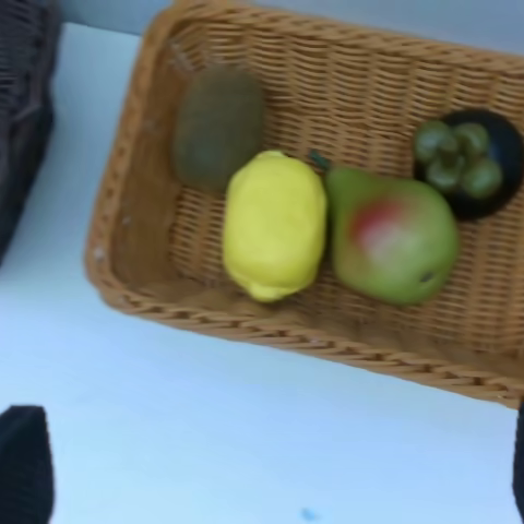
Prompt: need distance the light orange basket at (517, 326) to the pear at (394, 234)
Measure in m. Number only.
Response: 0.12

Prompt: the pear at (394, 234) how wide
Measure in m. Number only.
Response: 0.07

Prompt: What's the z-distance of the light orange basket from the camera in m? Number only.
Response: 0.42

